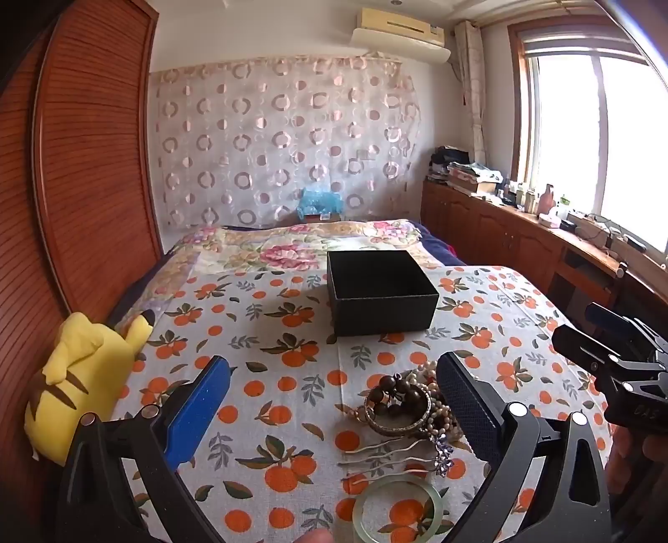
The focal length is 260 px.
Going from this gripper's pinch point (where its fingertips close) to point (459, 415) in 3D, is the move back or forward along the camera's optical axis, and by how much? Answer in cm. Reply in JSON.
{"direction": "back", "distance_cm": 5.1}

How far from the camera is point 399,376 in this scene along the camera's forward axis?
0.743ft

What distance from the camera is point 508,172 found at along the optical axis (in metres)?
1.55

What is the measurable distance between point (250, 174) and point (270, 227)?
48.8cm

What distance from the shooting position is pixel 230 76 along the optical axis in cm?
140.2

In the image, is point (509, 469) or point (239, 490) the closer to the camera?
point (509, 469)

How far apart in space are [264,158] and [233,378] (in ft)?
6.50

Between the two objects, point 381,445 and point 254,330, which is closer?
point 381,445

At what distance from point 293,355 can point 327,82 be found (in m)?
2.15

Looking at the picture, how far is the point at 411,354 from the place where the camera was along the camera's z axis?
285 mm

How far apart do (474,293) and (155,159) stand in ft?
7.69

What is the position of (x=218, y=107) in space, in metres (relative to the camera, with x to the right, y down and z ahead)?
(-0.907, -1.391, 1.519)

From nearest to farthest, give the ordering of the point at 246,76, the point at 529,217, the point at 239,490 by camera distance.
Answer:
the point at 239,490 < the point at 529,217 < the point at 246,76

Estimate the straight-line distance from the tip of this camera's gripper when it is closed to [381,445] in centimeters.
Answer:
12.8

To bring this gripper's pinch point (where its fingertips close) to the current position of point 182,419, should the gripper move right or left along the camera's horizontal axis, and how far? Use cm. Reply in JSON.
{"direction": "left", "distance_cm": 4.7}

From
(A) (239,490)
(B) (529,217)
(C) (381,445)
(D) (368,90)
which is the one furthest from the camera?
(D) (368,90)

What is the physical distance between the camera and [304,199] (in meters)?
2.07

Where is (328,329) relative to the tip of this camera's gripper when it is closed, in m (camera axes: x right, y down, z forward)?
(-0.007, 0.021, 0.192)

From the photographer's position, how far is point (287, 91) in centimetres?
158.1

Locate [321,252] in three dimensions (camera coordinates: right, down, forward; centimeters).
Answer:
(-6.0, -15.2, 121.8)

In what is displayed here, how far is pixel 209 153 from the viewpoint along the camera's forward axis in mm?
1691

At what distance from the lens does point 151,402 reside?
20.3 cm

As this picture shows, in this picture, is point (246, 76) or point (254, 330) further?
point (246, 76)

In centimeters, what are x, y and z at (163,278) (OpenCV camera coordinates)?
(-66.3, -2.4, 84.5)

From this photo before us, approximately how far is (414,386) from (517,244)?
1481mm

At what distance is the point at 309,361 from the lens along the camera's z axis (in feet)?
0.90

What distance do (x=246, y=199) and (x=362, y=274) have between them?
186.8 cm
